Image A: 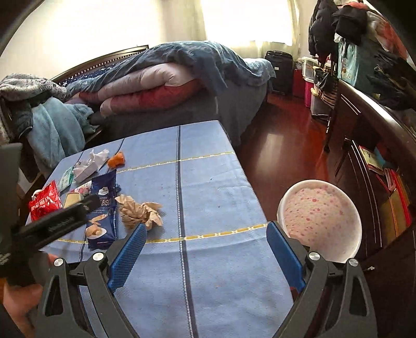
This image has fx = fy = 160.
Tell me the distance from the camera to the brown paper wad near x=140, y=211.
around 7.3 in
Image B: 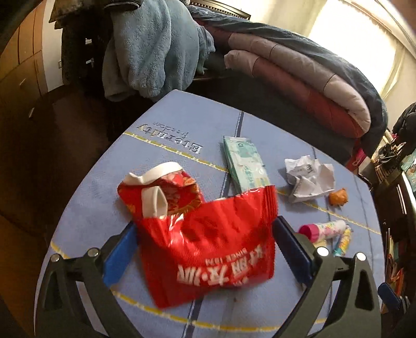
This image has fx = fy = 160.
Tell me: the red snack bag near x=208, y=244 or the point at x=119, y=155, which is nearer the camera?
the red snack bag near x=208, y=244
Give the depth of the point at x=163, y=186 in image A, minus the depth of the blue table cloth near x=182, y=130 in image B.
1.7 in
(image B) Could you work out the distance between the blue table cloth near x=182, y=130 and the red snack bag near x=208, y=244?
around 6.4 in
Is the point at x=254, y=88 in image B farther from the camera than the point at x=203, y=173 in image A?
yes
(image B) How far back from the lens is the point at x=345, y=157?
around 14.0 in
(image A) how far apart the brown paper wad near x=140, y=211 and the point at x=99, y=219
around 3.5 in
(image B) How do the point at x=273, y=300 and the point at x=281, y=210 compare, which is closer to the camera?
the point at x=273, y=300
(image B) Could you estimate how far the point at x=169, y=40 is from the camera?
around 11.4 in
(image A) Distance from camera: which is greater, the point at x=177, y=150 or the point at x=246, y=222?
the point at x=177, y=150
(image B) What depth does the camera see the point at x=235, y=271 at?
around 3.5 in
